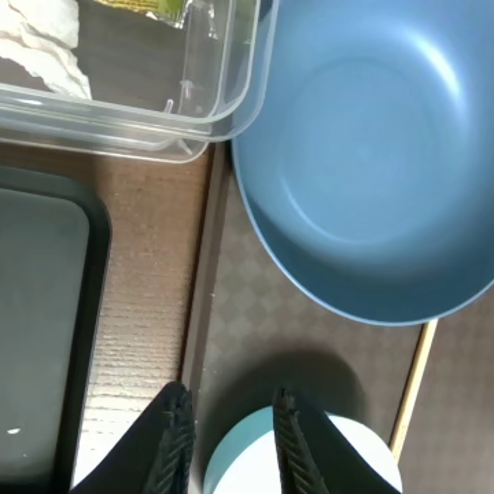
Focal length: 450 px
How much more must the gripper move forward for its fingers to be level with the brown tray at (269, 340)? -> ~15.3 cm.
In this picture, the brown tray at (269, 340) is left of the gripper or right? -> Right.
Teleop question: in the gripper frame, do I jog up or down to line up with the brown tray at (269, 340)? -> Down.
